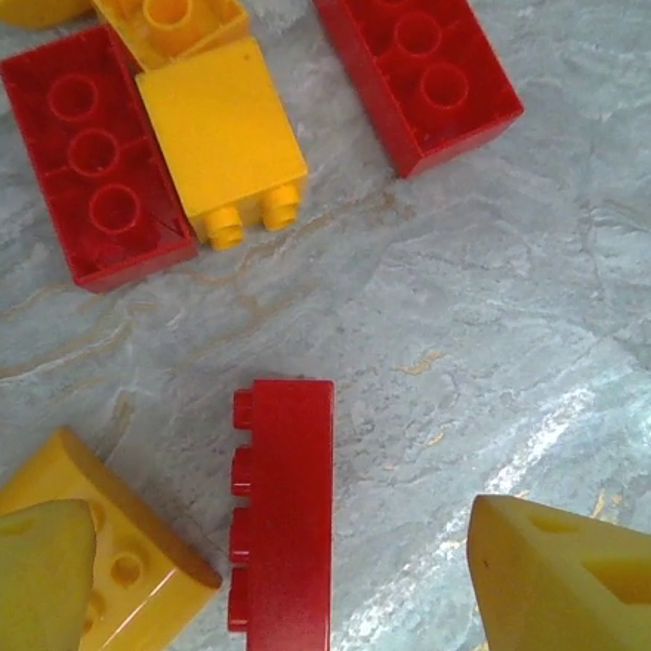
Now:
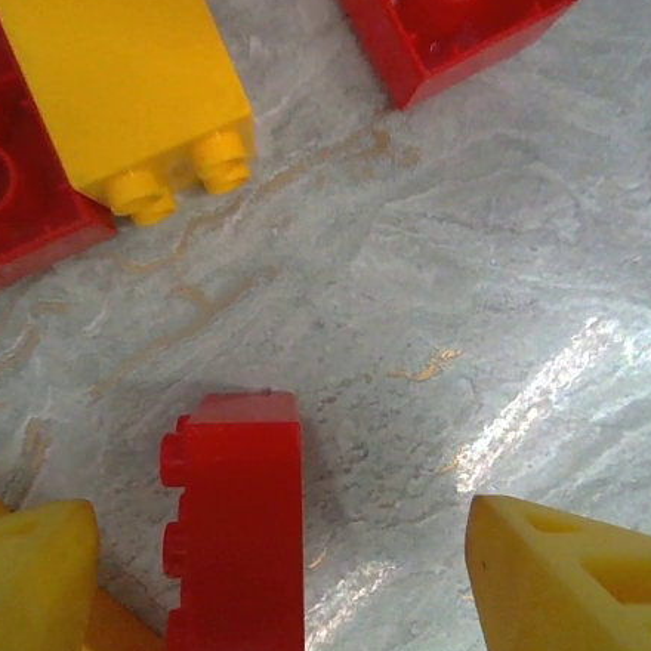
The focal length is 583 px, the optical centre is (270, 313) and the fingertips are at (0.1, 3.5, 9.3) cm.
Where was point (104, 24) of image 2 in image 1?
[213, 111]
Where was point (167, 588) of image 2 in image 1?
[217, 527]
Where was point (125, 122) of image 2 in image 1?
[223, 175]
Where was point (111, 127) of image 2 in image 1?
[214, 178]
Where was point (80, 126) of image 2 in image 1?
[194, 176]
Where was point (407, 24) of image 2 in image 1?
[410, 121]
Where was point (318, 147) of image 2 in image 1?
[344, 202]
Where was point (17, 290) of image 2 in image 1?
[118, 293]
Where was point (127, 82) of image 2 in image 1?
[226, 149]
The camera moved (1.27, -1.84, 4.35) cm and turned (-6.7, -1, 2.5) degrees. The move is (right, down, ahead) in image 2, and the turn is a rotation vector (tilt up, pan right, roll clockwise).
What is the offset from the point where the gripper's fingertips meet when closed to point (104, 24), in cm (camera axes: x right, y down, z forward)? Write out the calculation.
Same point in image 1: (213, 111)
Lens distortion: small
With the camera's turn undone = (213, 111) rotated by (6.7, 1, -2.5) degrees = (210, 34)
Shift in x = 210 - 104 = 106 px
Pixels from centre = 210 - 270 = -60 px
Depth = (focal length × move right - pixels from centre × move ahead) / shift = (583 × 1.27 - (-60) × 4.35) / 106 = (740.41 - (-261)) / 106 = 1001.41 / 106 = 9.4 cm
Right of the camera = (x - centre x) × depth / focal length = (104 - 270) × 9.4 / 583 = -2.7 cm
Down from the camera = (y - centre y) × depth / focal length = (24 - 313) × 9.4 / 583 = -4.7 cm
Offset = (right, down, depth) - fingertips = (-2.7, -4.7, 9.4) - (0.1, 3.5, 9.3) = (-2.8, -8.2, 0.1) cm
Is that point where the fingertips would close? no
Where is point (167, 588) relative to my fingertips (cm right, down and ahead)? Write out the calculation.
Same point in image 1: (217, 527)
Lens distortion: small
With the camera's turn undone = (217, 527) rotated by (6.7, 1, -2.5) degrees = (237, 454)
Shift in y = 454 - 588 = -134 px
Pixels from centre = 454 - 313 = 141 px
Depth = (focal length × move down - pixels from centre × move ahead) / shift = (583 × (-1.84) - 141 × 4.35) / (-134) = (-1072.72 - 613.35) / (-134) = -1686.07 / (-134) = 12.6 cm
Right of the camera = (x - centre x) × depth / focal length = (167 - 270) × 12.6 / 583 = -2.2 cm
Down from the camera = (y - centre y) × depth / focal length = (588 - 313) × 12.6 / 583 = 5.9 cm
Offset = (right, down, depth) - fingertips = (-2.2, 5.9, 12.6) - (0.1, 3.5, 9.3) = (-2.3, 2.4, 3.3) cm
Is that point where the fingertips would close? no
